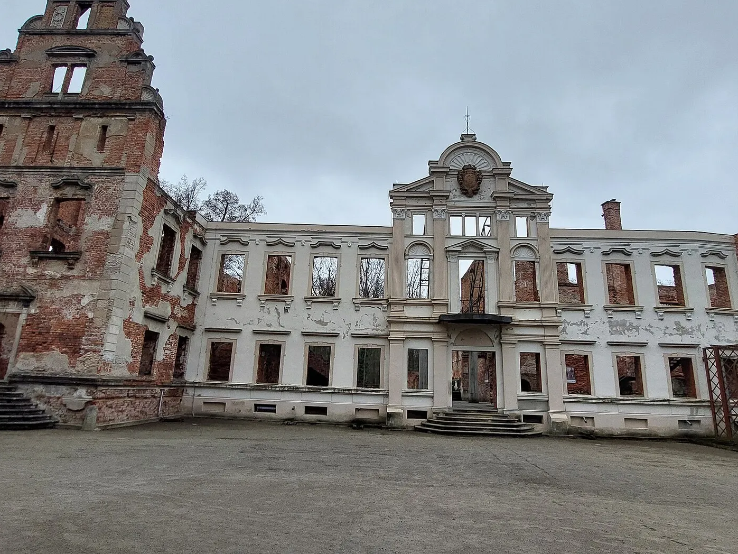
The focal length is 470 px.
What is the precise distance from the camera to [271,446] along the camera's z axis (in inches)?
461

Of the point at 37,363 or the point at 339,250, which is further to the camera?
the point at 339,250

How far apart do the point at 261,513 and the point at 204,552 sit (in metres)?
1.40

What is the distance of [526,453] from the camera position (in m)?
12.4

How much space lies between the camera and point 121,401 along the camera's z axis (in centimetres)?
1502

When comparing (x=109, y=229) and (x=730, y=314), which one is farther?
(x=730, y=314)

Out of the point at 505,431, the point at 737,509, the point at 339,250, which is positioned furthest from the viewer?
the point at 339,250

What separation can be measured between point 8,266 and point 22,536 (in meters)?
13.7

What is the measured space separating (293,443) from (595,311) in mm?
13185

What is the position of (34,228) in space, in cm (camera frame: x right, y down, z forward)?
(-1112, -164, 1553)

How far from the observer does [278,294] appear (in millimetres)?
20178

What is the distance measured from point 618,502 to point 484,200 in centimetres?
1463

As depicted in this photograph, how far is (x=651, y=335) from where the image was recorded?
18767 mm

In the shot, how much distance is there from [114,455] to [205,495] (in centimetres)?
414

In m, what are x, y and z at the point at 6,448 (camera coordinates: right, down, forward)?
(-7.33, 3.45, 9.62)

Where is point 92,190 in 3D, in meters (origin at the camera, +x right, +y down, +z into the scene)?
(-9.34, -2.93, 15.73)

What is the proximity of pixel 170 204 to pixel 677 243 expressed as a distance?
67.9 ft

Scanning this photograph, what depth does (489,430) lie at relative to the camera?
16843 millimetres

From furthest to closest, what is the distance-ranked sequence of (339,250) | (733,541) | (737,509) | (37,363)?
(339,250) → (37,363) → (737,509) → (733,541)

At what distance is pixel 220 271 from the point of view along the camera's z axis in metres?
20.4

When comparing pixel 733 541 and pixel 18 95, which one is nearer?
pixel 733 541

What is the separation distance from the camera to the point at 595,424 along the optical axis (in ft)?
59.1

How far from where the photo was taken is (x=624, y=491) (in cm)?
792
